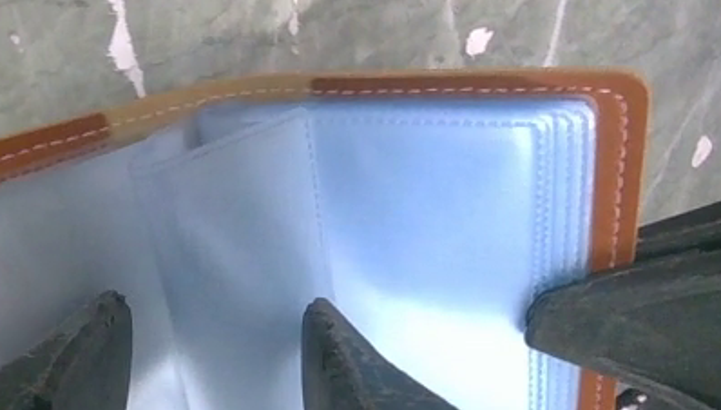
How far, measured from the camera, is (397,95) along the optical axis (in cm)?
14.3

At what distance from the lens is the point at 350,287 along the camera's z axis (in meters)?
0.156

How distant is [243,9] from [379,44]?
0.035m

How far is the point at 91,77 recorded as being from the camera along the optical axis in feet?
0.448

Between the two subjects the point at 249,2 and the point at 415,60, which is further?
the point at 415,60

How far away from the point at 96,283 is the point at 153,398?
0.029 metres

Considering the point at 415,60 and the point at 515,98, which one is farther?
the point at 415,60

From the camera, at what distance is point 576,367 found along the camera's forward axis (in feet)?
0.537

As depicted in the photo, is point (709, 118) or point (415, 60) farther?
point (709, 118)

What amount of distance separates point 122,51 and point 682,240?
0.108m

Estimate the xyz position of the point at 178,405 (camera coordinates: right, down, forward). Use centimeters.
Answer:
(-3.7, 4.1, 15.6)

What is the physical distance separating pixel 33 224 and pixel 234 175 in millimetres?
36

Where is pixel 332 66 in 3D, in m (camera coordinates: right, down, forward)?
(-0.007, -0.030, 0.168)

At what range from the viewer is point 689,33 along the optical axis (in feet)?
0.787

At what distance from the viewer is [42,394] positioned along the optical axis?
8.6cm

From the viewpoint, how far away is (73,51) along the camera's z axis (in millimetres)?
133

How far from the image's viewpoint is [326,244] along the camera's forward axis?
0.153 meters

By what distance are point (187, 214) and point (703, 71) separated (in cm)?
17.7

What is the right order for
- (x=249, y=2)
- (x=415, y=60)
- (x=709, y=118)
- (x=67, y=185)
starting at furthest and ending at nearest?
1. (x=709, y=118)
2. (x=415, y=60)
3. (x=249, y=2)
4. (x=67, y=185)

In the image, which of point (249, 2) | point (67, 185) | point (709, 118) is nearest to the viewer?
point (67, 185)

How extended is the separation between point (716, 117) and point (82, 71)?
202mm

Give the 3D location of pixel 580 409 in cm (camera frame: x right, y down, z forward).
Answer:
(4.4, 4.1, 16.5)

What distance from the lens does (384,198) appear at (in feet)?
0.479
